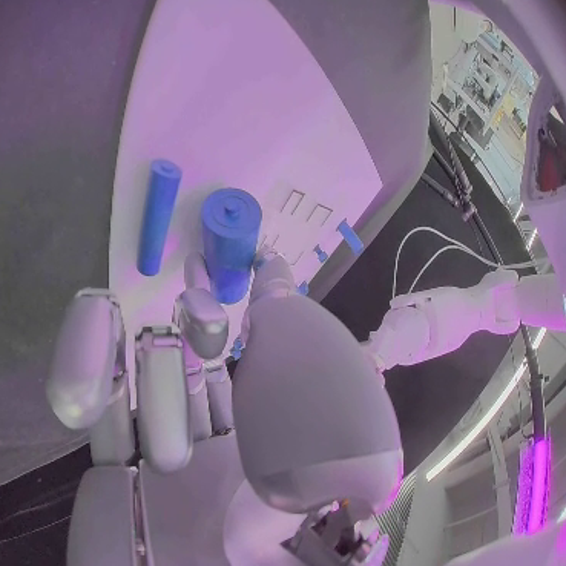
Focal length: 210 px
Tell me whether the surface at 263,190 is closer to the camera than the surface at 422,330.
Yep.
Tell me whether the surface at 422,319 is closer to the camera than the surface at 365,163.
Nope.
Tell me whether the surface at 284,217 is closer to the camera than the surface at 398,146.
Yep.
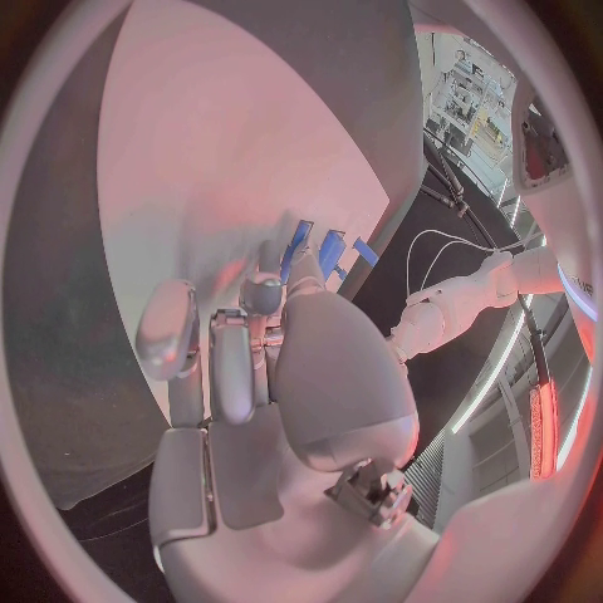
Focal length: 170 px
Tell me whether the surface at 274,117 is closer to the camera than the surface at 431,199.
Yep.
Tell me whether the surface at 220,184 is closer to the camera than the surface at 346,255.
Yep.
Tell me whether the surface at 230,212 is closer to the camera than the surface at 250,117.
Nope.
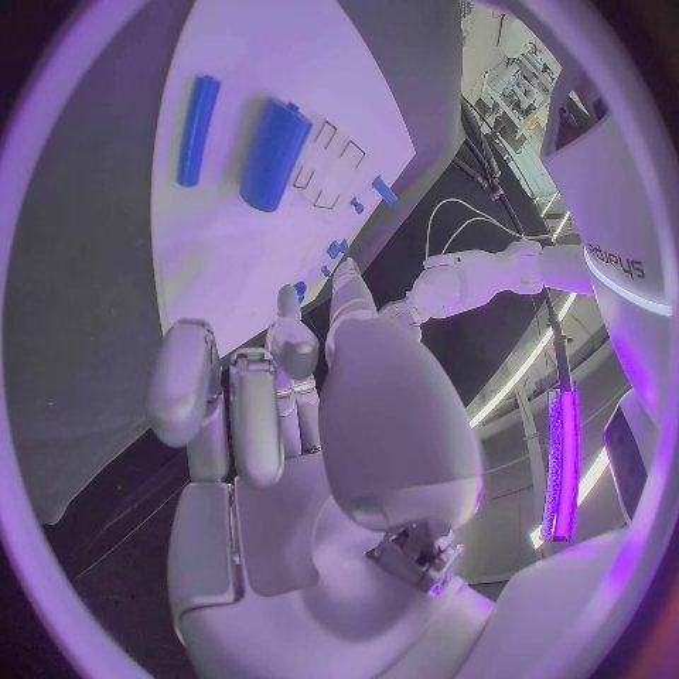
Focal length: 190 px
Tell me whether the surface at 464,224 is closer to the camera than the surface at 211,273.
Nope.
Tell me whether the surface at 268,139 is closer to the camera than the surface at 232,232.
Yep.
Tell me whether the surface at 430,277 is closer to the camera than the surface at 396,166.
Nope.
